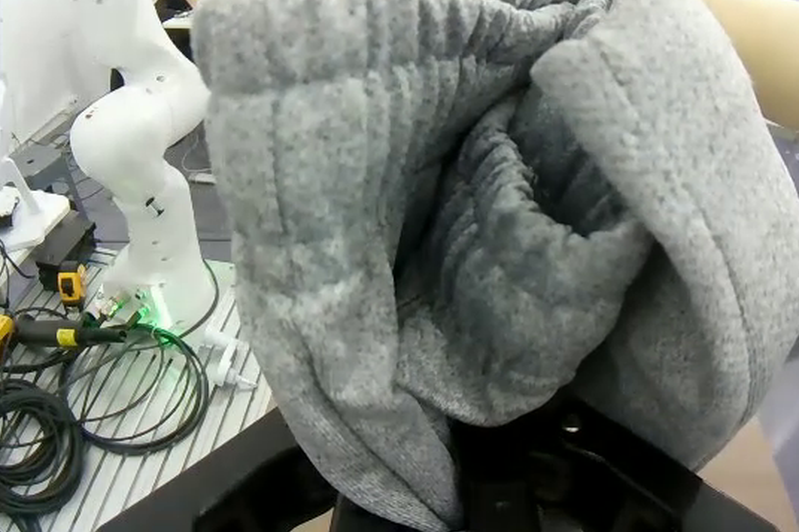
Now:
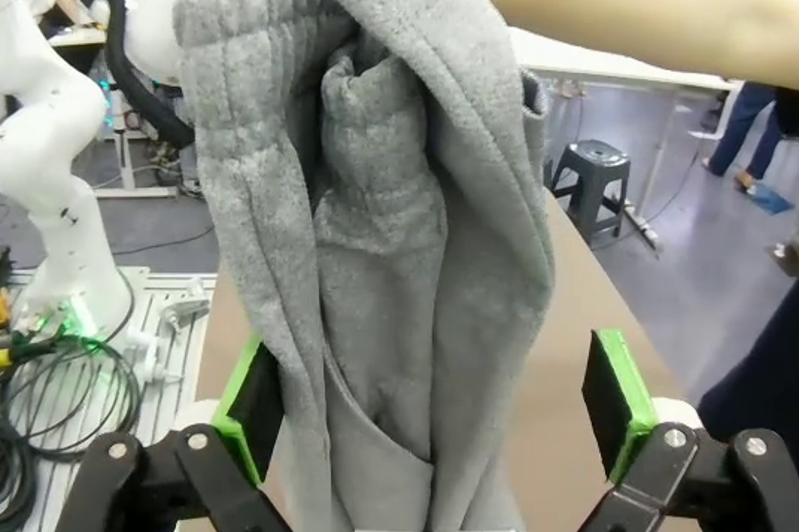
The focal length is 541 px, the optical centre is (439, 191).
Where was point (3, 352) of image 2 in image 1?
[70, 332]
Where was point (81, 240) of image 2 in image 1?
[167, 231]
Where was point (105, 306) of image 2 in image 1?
[184, 300]
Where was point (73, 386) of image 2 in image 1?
[139, 377]
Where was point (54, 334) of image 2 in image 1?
[127, 321]
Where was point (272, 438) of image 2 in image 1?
on the gripper
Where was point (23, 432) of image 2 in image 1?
[78, 416]
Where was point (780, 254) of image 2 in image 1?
out of view
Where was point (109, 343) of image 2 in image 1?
[184, 339]
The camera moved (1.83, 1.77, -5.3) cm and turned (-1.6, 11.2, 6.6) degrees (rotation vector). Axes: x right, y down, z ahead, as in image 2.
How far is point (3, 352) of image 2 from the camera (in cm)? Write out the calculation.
In image 1: (70, 332)
Lens distortion: too large to triangulate
Depth ≈ 58.1 cm
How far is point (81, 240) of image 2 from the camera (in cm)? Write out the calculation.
In image 1: (167, 231)
Lens distortion: too large to triangulate
Depth ≈ 67.4 cm
